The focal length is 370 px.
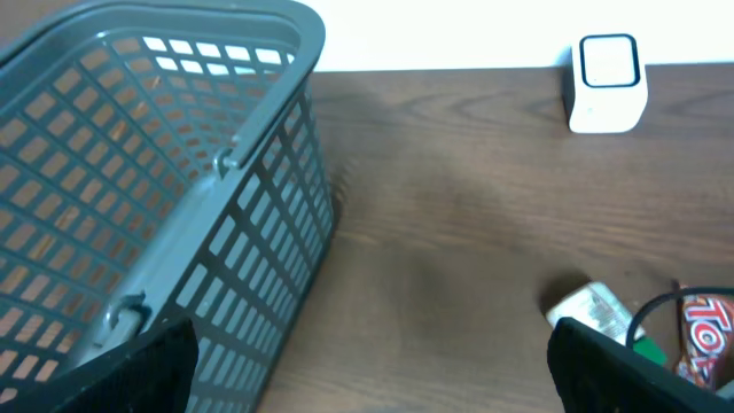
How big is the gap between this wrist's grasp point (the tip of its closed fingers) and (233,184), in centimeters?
15.5

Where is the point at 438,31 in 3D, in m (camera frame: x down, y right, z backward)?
(-0.283, 0.111, -0.598)

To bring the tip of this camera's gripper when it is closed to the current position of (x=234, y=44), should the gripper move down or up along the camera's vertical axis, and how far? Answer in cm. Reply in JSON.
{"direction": "up", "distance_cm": 18.3}

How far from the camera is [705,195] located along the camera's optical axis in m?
0.46

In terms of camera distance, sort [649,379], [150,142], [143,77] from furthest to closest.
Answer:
[150,142], [143,77], [649,379]

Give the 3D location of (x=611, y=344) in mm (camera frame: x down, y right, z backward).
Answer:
(29, 51, -78)

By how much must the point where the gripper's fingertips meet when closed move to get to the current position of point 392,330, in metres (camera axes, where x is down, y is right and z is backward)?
(0.108, 0.027, -0.330)

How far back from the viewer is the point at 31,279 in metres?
0.37

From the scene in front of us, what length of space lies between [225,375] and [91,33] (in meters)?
0.35

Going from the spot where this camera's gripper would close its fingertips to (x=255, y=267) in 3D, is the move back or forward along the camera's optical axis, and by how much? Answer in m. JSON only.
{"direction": "forward", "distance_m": 0.200}

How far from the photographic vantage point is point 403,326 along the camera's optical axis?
0.43 meters

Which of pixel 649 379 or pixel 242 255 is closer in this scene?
pixel 649 379

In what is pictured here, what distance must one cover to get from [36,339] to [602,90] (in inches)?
28.32

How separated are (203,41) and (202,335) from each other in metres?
0.27

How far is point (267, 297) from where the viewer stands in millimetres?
335

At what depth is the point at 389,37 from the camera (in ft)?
2.03

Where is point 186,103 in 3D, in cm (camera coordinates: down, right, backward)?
(-12.2, -21.8, -43.9)

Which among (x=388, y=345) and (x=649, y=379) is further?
(x=388, y=345)

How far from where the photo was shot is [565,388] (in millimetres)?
90

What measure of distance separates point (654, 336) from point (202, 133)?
0.57m

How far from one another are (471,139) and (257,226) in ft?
1.25

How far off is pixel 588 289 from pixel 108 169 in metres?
0.55

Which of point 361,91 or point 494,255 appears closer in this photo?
point 494,255

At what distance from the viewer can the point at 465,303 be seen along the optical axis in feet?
1.41

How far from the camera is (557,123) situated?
1.804 feet

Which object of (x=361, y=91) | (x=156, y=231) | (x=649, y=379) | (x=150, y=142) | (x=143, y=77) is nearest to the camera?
(x=649, y=379)

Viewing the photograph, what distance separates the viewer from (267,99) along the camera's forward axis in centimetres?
24.5
